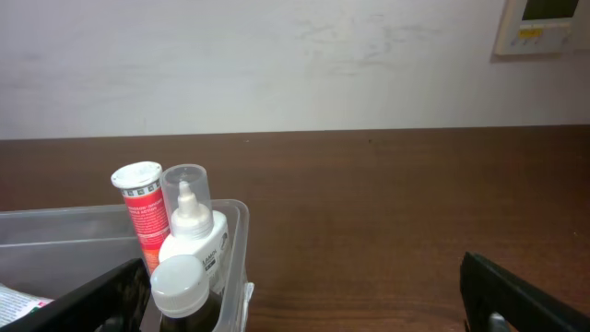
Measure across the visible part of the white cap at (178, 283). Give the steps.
True size ≈ 3.3 cm
Edge pixels: (167, 260), (193, 313)
Size in the image = √((193 - 167)² + (313 - 260)²) = 59 px
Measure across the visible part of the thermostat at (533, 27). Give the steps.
True size ≈ 11.4 cm
Edge pixels: (500, 27), (572, 27)
Size in the image = 572 - 500 = 72 px
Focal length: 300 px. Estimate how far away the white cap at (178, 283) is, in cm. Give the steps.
Depth = focal length × true size / size in the image = 300 × 3.3 / 59 = 16.8 cm
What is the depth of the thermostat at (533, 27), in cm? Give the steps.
Depth = focal length × true size / size in the image = 300 × 11.4 / 72 = 47.5 cm
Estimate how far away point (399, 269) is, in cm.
30.4
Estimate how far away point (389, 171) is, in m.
0.474
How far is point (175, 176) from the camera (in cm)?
20.0
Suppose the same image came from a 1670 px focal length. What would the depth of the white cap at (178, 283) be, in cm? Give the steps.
Depth = focal length × true size / size in the image = 1670 × 3.3 / 59 = 93.4 cm
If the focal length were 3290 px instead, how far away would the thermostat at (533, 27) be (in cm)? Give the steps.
Depth = focal length × true size / size in the image = 3290 × 11.4 / 72 = 520.9 cm
